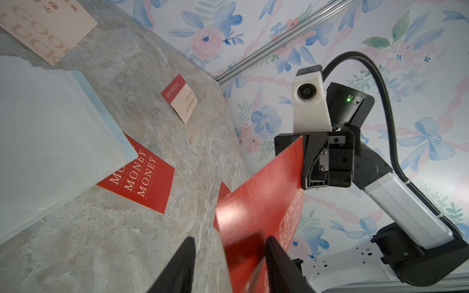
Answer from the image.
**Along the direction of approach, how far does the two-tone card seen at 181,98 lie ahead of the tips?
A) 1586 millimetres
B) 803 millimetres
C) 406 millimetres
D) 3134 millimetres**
C) 406 millimetres

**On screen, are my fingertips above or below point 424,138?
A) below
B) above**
A) below

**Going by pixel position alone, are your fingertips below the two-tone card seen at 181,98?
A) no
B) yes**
B) yes

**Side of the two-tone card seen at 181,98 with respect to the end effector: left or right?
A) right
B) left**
B) left

